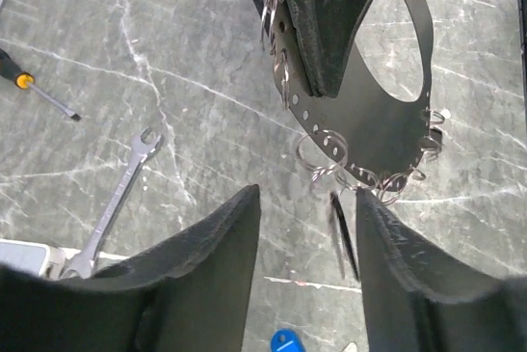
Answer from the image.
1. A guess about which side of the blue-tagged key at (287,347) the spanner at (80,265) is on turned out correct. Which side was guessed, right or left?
left
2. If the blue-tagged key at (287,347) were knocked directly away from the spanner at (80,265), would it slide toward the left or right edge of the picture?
right
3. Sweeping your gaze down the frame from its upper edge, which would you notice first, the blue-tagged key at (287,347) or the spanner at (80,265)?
the spanner
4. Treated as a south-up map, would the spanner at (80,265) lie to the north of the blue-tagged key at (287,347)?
no
